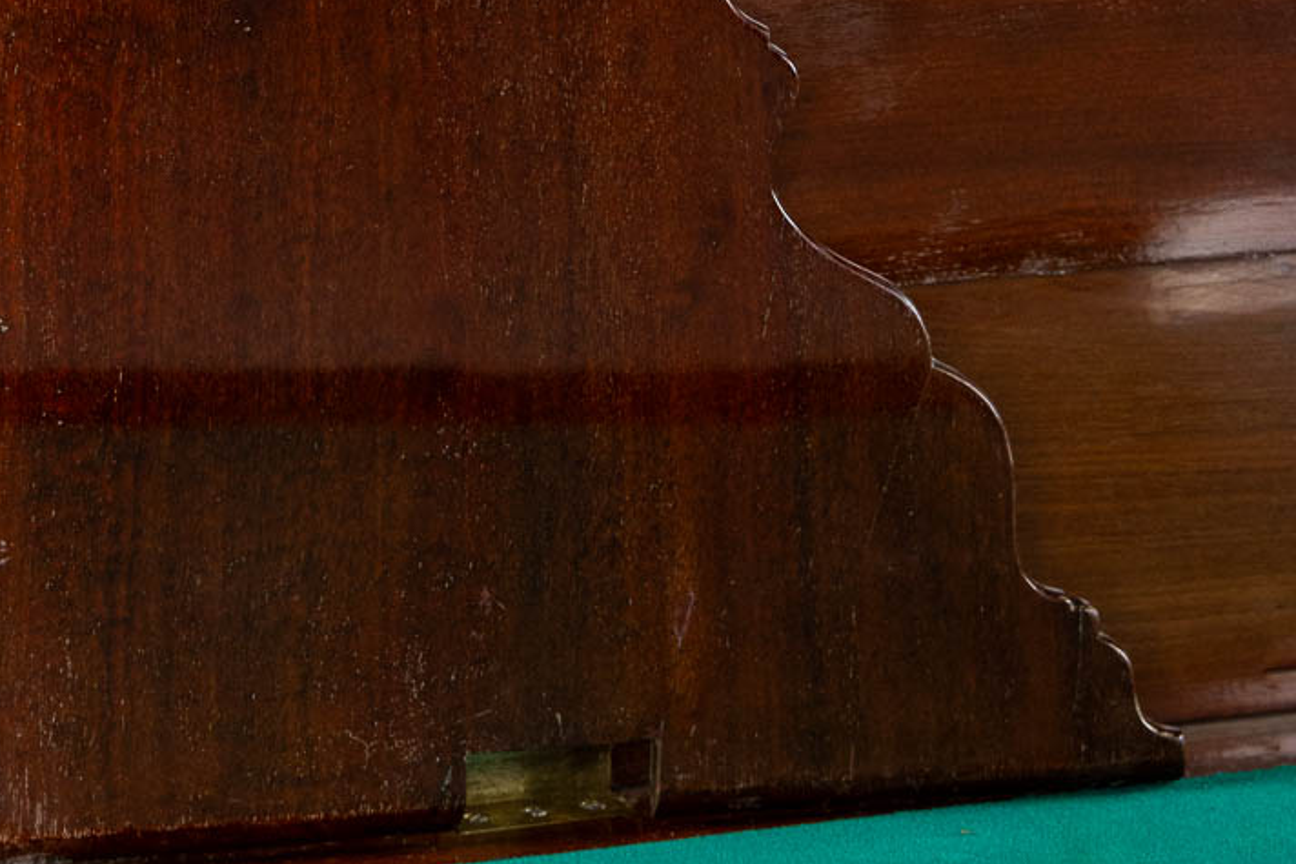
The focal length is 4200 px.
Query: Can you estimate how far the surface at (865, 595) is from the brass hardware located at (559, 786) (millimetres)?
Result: 82 millimeters
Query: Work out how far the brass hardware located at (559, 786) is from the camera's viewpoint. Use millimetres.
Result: 956 millimeters
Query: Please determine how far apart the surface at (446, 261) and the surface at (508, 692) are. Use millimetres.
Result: 99 millimeters
